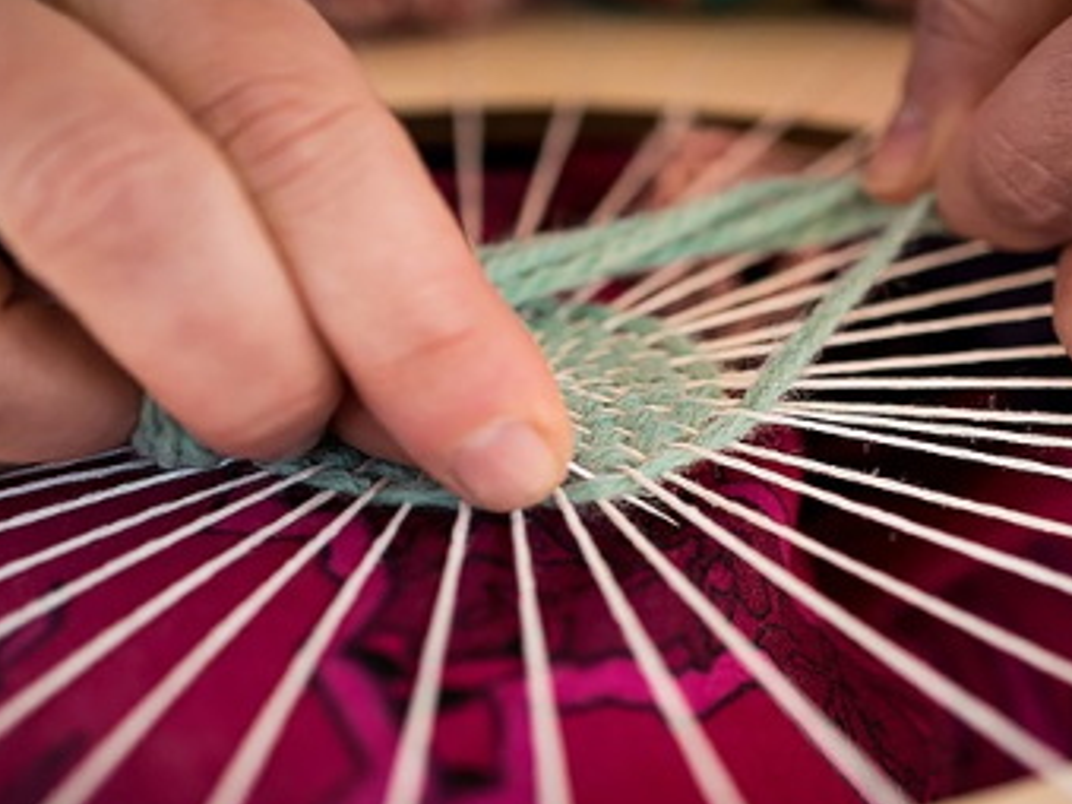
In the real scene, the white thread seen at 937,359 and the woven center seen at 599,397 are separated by 37 mm, point to point.
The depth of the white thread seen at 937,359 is 229 mm.
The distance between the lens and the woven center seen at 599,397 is 219 mm.
